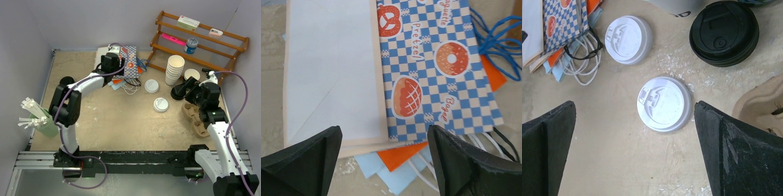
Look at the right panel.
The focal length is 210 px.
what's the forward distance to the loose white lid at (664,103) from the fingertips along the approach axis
0.10 metres

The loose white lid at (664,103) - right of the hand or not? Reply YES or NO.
YES

